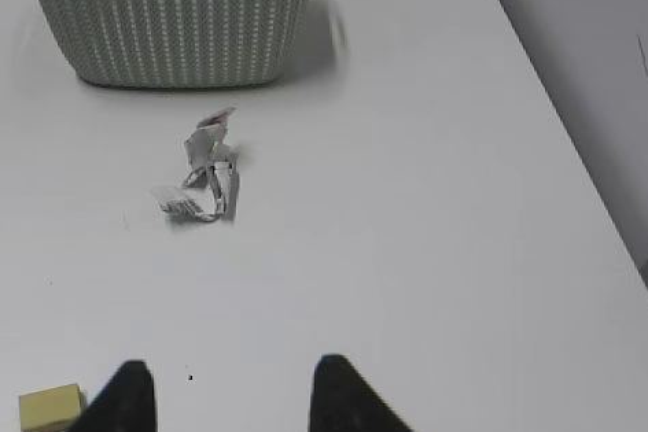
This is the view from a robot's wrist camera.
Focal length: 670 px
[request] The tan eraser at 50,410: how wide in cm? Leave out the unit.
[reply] 3.0
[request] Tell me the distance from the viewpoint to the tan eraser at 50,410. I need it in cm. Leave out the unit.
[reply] 35.4
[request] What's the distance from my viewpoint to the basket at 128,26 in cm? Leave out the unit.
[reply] 47.8
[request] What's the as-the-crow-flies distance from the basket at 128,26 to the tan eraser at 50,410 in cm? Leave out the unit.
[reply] 27.7
